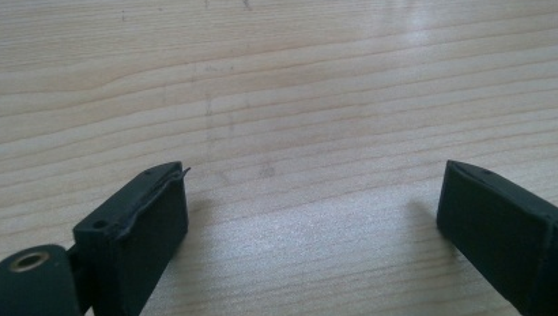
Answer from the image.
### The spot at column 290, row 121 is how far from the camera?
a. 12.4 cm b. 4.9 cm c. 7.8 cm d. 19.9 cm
a. 12.4 cm

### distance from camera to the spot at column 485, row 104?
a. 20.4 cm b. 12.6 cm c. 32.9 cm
b. 12.6 cm

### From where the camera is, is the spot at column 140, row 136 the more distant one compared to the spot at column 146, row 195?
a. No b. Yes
b. Yes

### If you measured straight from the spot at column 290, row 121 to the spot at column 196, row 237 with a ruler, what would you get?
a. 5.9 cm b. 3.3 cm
a. 5.9 cm

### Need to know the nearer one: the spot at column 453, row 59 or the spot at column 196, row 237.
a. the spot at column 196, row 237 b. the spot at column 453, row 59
a. the spot at column 196, row 237

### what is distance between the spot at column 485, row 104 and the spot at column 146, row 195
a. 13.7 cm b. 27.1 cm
a. 13.7 cm

